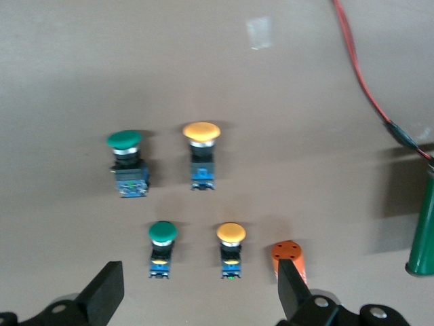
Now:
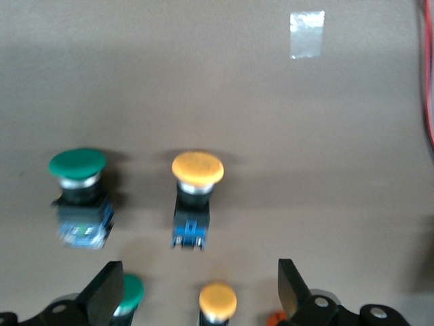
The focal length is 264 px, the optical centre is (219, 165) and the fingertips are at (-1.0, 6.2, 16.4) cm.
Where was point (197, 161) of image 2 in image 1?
[200, 126]
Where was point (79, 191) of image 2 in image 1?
[126, 156]
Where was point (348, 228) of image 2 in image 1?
[320, 168]
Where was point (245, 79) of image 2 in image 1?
[225, 68]
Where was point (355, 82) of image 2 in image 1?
[301, 59]
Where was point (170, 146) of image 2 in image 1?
[182, 121]
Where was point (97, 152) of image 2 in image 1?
[134, 131]
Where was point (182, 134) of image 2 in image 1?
[188, 111]
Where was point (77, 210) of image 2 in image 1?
[126, 170]
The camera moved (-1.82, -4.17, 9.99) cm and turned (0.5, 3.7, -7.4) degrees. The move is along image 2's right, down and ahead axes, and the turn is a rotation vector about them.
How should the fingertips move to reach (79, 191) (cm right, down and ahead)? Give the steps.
Same point in image 1: (126, 156)
Lens distortion: small
Without the rotation = (126, 156) rotated by (-0.5, -3.7, 7.4) degrees = (108, 145)
Disparity in y = 145 - 191 = -46 px
Pixels from centre = 145 - 165 = -20 px
Depth = (focal length * move down - pixels from centre * move ahead) / disparity = (264 * (-4.17) - (-20) * 9.99) / (-46) = (-1100.88 - (-199.8)) / (-46) = -901.08 / (-46) = 19.6 cm
Right of the camera = (x - centre x) * depth / focal length = (79 - 219) * 19.6 / 264 = -10.4 cm
Down from the camera = (y - centre y) * depth / focal length = (191 - 165) * 19.6 / 264 = 1.9 cm
From the fingertips = (right, down, depth) - fingertips = (-10.4, 1.9, 19.6) - (-1.0, 6.2, 16.4) = (-9.4, -4.3, 3.2) cm
Between the fingers? no
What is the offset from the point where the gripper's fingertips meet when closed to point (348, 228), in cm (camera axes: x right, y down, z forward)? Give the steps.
Same point in image 1: (320, 168)
Lens distortion: small
Without the rotation = (320, 168) rotated by (-0.5, -3.7, 7.4) degrees = (300, 182)
Disparity in x = 300 - 348 = -48 px
Pixels from centre = 300 - 219 = 81 px
Depth = (focal length * move right - pixels from centre * move ahead) / disparity = (264 * (-1.82) - 81 * 9.99) / (-48) = (-480.48 - 809.19) / (-48) = -1289.67 / (-48) = 26.9 cm
Right of the camera: about 13.4 cm
Down from the camera: about 6.4 cm
From the fingertips = (right, down, depth) - fingertips = (13.4, 6.4, 26.9) - (-1.0, 6.2, 16.4) = (14.4, 0.2, 10.5) cm
Between the fingers? no
